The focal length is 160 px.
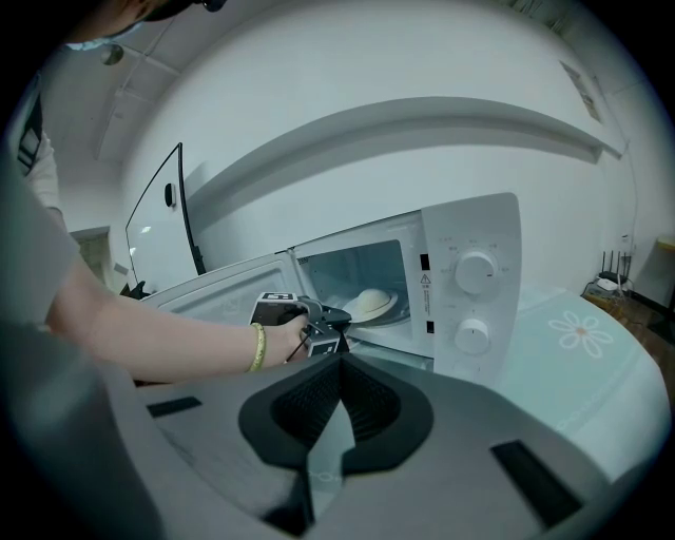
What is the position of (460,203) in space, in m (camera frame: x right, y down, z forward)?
(0.115, -0.064, 0.123)

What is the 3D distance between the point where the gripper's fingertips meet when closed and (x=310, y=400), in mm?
40

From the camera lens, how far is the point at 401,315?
1.105ft

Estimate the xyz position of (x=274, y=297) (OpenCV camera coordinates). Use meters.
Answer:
(-0.107, 0.046, 0.252)

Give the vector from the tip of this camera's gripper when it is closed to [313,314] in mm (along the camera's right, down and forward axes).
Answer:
(-31, 15, 131)

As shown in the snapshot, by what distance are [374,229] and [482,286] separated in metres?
0.160

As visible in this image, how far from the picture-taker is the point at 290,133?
1.760 ft

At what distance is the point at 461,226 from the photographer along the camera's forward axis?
0.129 meters

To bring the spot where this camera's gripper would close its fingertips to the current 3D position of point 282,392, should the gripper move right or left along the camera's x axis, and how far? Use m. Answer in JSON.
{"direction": "left", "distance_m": 0.018}

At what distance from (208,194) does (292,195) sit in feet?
1.872

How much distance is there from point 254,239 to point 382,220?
823mm

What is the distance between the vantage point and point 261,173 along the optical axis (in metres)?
0.735

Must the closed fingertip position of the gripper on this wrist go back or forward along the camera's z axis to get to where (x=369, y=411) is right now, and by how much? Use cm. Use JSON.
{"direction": "back", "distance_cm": 3.6}

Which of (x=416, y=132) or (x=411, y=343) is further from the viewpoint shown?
(x=416, y=132)

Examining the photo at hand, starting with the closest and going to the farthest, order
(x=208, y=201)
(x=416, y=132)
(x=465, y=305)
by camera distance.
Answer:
(x=465, y=305) < (x=416, y=132) < (x=208, y=201)

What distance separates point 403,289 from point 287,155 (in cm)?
82.3

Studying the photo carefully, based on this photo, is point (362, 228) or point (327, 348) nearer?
point (327, 348)

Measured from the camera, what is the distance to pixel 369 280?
0.599 m

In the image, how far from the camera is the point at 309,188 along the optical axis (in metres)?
0.717

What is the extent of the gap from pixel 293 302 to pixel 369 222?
0.173 m

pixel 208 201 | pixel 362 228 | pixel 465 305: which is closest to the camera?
pixel 465 305

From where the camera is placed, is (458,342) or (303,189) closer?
(458,342)

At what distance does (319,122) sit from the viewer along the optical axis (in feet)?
1.684

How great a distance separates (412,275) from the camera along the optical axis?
214 mm

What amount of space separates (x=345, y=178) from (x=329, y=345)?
709mm

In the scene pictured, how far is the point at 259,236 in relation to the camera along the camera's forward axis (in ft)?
2.702

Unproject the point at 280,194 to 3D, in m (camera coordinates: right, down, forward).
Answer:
(-0.303, -0.390, 0.748)
